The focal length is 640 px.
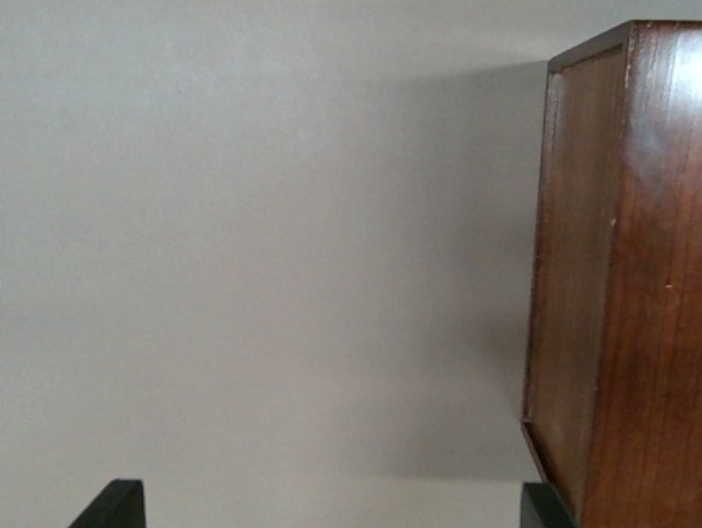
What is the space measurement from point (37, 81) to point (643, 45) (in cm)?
51.7

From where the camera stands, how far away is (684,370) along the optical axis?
15.15 inches

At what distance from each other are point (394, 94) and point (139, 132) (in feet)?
0.782

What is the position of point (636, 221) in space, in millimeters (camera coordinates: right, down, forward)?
(168, -25, 370)

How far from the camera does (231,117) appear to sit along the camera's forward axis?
589 millimetres

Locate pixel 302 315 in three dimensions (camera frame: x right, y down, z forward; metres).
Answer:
(-0.047, 0.050, 0.620)

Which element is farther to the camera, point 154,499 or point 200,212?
point 154,499

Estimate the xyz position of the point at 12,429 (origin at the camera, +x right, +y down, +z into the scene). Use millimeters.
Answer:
(-352, 173, 670)

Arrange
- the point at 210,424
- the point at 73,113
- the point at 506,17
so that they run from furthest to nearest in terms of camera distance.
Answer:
1. the point at 210,424
2. the point at 73,113
3. the point at 506,17

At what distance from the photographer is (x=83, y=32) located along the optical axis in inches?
23.04

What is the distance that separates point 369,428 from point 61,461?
327 mm

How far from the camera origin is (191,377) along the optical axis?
0.642 meters

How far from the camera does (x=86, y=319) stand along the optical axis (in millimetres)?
639

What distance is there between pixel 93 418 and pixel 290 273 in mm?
260

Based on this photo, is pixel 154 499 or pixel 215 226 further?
pixel 154 499

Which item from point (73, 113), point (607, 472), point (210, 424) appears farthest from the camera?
point (210, 424)

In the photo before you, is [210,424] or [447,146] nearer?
[447,146]

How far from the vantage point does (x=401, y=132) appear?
1.900 feet

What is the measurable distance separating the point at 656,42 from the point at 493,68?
222mm

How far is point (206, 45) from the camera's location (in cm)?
57.9

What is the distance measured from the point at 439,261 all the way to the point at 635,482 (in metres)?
0.264

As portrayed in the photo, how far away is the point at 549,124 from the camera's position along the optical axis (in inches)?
21.77

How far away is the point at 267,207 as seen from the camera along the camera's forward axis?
0.602m
